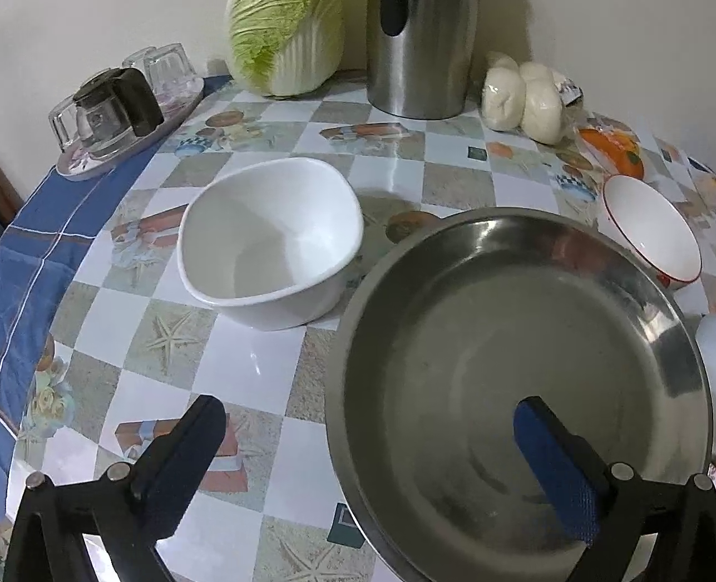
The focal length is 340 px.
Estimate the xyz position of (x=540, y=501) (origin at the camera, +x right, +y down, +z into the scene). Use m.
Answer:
(0.094, 0.108, 0.134)

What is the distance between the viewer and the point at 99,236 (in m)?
0.27

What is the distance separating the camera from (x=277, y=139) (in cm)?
33.6

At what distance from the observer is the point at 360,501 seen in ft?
0.37

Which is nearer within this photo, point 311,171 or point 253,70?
point 311,171

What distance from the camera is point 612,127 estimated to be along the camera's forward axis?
37.2 cm

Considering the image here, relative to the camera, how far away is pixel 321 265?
24.4 centimetres

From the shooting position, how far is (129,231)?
0.27 meters

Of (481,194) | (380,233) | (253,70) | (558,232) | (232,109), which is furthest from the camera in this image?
(232,109)

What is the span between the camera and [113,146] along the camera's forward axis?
1.117 feet

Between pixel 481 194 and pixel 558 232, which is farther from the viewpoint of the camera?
pixel 481 194

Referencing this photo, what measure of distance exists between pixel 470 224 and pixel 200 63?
1.813ft

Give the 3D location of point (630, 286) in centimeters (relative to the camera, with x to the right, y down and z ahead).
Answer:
(18.3, -0.5, 17.7)

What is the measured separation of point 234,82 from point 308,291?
1.499 ft

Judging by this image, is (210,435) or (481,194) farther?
(481,194)

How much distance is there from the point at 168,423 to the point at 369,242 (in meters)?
0.19

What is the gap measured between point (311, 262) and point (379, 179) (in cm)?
10.5

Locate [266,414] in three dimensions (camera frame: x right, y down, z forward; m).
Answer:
(-0.055, 0.073, 0.190)

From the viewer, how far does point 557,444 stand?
0.07 meters

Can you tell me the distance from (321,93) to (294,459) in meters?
0.42

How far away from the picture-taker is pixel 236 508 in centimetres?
15.8

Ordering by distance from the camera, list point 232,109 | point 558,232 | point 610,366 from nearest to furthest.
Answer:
point 610,366, point 558,232, point 232,109

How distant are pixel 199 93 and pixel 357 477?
51.5 centimetres
